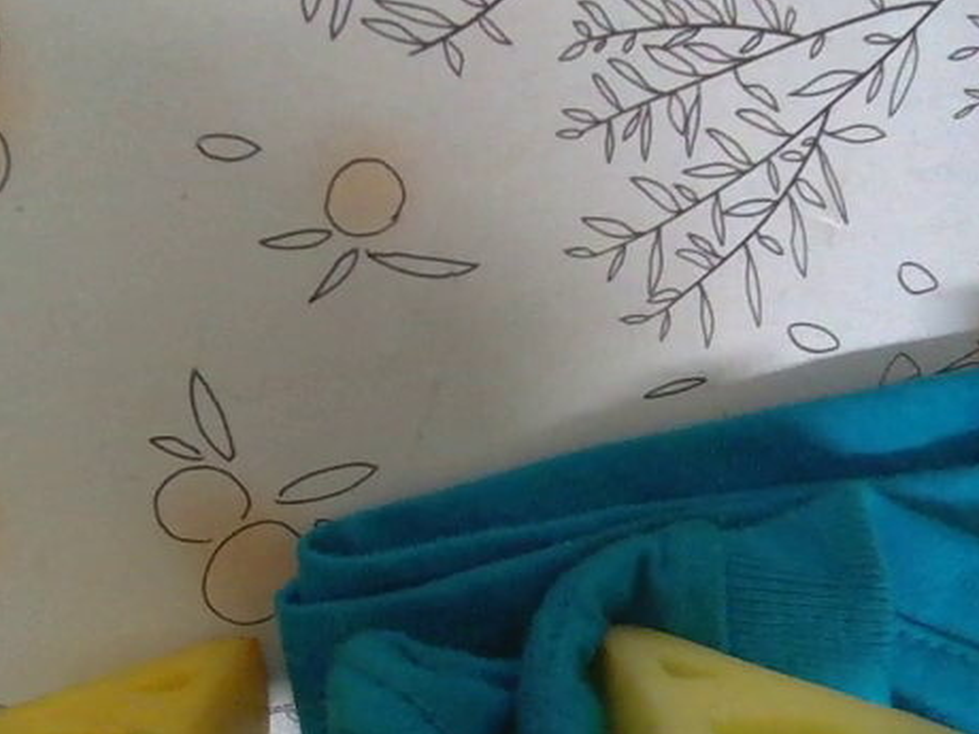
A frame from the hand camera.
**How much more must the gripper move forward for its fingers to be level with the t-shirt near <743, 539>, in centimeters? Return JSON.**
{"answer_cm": 0.6}

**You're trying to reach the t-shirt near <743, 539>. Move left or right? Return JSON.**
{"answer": "right"}

